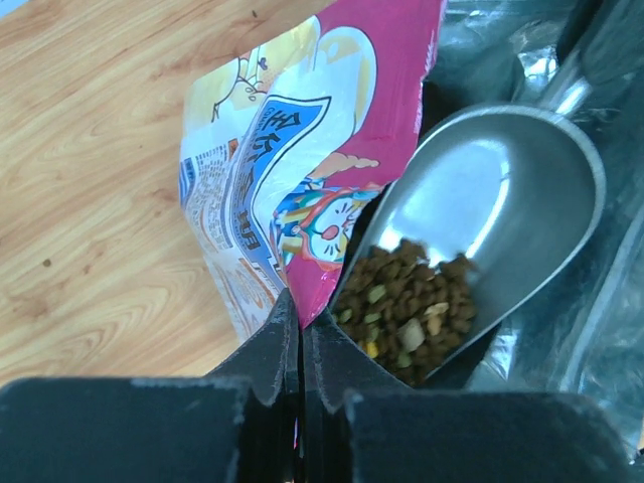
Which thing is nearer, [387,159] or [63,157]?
[387,159]

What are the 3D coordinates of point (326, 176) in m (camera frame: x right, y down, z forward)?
(0.001, -0.020, 0.133)

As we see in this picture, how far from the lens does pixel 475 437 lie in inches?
1.27

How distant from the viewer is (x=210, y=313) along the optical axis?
44.6 centimetres

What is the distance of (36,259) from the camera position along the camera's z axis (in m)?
0.444

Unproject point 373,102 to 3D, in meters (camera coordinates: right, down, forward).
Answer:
(0.017, -0.047, 0.147)

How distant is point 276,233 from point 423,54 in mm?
71

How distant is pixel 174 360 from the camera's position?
0.449 meters

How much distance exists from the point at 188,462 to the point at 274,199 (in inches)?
4.38

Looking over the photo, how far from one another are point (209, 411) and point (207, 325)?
1.429 ft

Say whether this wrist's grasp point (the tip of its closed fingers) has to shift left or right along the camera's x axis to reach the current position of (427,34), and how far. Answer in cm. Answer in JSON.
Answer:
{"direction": "right", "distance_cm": 3.9}

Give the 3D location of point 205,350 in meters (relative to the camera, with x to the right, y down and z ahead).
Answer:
(-0.122, 0.114, 0.448)

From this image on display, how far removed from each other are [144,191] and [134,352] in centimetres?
17.0

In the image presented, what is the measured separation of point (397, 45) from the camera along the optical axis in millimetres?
144

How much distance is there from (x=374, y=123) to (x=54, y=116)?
1.387ft

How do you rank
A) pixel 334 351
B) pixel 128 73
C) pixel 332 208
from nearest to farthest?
pixel 334 351, pixel 332 208, pixel 128 73

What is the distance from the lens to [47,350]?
1.473 feet

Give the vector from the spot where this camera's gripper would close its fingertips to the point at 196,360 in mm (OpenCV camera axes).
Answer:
(-124, 106, 300)

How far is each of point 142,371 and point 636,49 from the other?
0.468 meters

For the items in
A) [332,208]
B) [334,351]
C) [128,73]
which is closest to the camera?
[334,351]

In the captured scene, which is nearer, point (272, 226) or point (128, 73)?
point (272, 226)

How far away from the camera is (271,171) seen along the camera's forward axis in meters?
0.148

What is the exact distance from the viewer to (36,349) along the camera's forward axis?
1.472 feet

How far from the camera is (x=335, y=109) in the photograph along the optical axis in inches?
6.16

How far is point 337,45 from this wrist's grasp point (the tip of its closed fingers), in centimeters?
9.5

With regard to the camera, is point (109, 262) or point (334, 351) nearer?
point (334, 351)

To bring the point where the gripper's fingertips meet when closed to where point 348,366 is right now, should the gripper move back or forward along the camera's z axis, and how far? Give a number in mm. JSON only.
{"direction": "back", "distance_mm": 65}
